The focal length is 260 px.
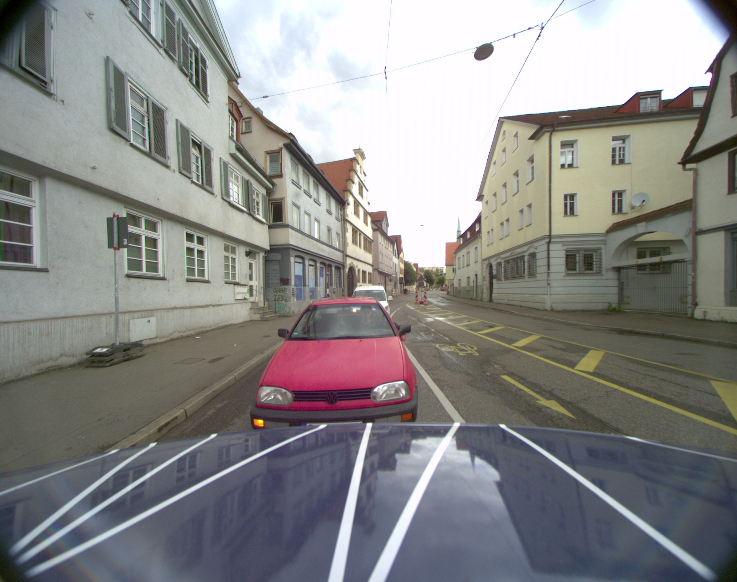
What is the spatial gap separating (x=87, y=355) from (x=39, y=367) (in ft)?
2.40

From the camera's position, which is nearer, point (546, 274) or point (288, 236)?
point (288, 236)

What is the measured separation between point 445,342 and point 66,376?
856cm

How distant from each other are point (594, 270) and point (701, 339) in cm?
933

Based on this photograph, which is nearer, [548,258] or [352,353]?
[352,353]

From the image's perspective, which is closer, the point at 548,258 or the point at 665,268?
the point at 665,268

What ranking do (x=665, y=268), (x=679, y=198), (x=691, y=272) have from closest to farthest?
(x=691, y=272), (x=665, y=268), (x=679, y=198)

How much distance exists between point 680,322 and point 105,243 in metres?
19.0

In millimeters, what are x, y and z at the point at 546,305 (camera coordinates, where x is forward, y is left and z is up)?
(15531, -10623, -683)

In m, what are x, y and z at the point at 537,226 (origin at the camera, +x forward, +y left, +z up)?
(16.36, -10.61, 4.27)

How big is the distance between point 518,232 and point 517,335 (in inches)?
514

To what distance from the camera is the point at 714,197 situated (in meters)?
9.92

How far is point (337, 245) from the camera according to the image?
22268 mm

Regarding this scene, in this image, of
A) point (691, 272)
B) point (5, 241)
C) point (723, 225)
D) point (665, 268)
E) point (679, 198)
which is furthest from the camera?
point (679, 198)

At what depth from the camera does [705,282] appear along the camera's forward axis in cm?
1024

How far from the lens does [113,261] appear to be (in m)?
5.80

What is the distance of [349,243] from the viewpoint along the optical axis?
24.8 metres

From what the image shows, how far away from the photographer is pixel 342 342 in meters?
3.65

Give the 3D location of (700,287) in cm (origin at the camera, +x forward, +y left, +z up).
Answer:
(1038, -1326, 26)

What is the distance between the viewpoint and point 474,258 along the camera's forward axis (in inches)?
1202

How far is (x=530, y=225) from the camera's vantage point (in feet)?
57.8

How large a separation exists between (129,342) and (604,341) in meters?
12.9

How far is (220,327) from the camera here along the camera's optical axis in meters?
9.68
